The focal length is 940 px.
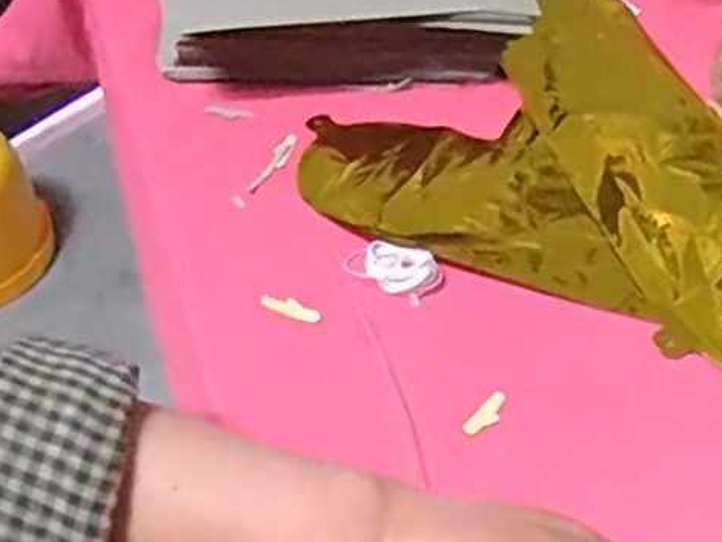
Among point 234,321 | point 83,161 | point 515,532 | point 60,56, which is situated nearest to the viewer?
point 515,532

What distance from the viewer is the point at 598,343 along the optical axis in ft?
1.439

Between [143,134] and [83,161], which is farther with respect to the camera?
[83,161]

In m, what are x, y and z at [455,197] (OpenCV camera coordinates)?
(0.050, -0.039, 0.493)

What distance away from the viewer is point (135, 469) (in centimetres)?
31.0

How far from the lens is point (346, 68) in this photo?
0.541 meters

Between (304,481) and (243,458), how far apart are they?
0.073 ft

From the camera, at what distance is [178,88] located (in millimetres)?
540

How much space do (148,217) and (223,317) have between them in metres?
0.071

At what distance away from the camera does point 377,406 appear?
41.2 cm

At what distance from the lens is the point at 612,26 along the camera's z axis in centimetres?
59.8

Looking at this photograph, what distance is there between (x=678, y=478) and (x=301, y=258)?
194 millimetres

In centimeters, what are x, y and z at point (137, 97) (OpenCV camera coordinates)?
(-12.7, -9.9, 53.6)

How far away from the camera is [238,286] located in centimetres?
44.2

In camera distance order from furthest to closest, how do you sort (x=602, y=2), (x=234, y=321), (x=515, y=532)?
(x=602, y=2) > (x=234, y=321) > (x=515, y=532)

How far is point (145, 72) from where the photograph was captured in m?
0.546

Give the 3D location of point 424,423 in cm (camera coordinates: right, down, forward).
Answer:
(2.7, 6.4, 40.5)

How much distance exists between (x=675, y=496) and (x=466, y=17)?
0.282 metres

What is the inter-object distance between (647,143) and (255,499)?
0.322m

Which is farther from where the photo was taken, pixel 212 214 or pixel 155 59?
pixel 155 59

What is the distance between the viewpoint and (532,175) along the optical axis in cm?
51.4

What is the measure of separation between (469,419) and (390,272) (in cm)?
8.4

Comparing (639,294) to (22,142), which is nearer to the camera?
(639,294)
